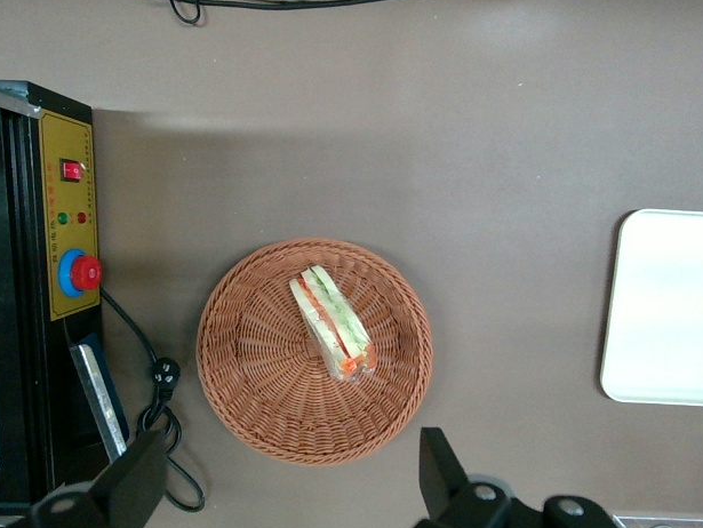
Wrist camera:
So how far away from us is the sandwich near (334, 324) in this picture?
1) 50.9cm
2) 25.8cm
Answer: 1
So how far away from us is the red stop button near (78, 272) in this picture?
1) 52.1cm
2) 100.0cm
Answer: 1
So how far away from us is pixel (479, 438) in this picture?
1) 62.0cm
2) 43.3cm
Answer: 1
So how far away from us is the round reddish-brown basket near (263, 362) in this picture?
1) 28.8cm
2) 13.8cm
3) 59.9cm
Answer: 3
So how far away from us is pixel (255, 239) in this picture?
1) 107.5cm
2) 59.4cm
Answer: 2
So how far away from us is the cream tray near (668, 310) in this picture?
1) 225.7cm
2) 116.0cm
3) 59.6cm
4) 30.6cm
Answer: 3
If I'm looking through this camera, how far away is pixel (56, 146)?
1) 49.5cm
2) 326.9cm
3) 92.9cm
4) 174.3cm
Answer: 1
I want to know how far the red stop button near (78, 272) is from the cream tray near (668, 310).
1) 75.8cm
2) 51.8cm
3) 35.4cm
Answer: 1
